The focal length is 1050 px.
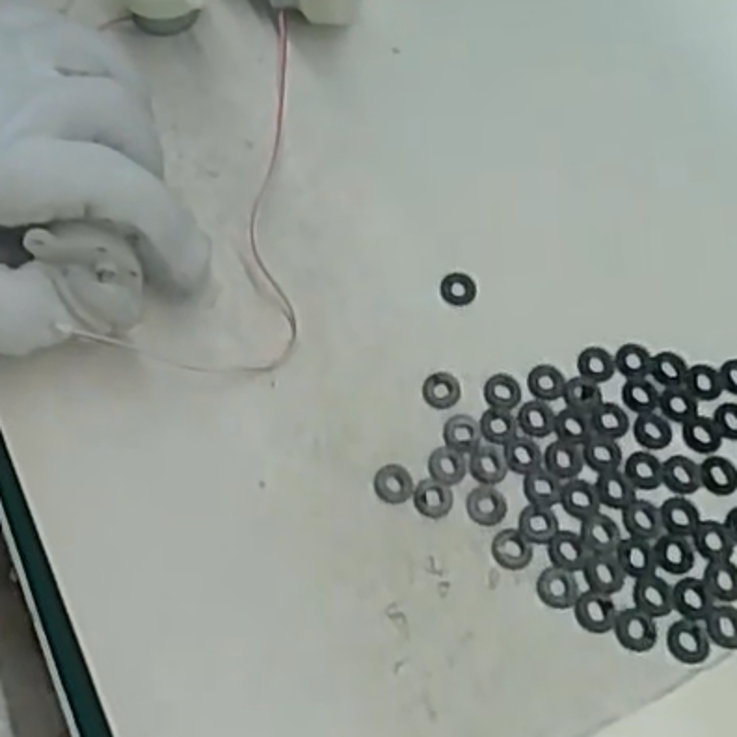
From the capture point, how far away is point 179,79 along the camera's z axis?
13.55 inches

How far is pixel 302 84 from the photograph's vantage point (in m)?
0.35

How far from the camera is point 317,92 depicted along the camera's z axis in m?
0.35

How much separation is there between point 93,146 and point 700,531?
0.20 metres

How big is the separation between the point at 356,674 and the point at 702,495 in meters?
0.11

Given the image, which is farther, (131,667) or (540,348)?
(540,348)

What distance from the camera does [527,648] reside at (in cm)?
29.4

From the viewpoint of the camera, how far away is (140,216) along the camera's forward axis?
0.28 m

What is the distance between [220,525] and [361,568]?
40 mm

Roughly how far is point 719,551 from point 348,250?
0.13 metres

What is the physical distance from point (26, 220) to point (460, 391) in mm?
133

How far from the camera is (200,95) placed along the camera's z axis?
1.121ft

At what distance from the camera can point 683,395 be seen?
1.046ft

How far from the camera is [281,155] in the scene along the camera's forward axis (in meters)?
0.34

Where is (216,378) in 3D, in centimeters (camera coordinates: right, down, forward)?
(-4.5, 0.2, 30.8)

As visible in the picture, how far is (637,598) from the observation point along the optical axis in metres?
0.30

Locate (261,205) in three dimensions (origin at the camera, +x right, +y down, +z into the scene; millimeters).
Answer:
(-34, -52, 328)

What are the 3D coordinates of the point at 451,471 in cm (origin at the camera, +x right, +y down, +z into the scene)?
(2.2, 2.7, 30.7)

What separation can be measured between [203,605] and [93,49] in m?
0.16
